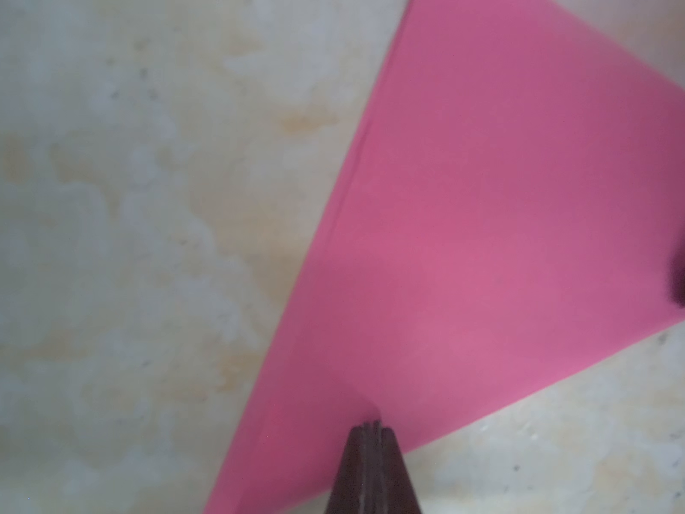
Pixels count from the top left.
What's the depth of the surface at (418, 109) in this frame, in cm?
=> 8.3
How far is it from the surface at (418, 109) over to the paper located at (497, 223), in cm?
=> 4.0
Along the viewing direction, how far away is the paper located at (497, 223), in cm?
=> 8.6
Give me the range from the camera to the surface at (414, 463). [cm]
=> 9.2
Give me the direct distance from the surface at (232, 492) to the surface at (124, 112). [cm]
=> 10.9
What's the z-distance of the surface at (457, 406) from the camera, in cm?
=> 9.1
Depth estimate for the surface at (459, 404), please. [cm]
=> 9.1
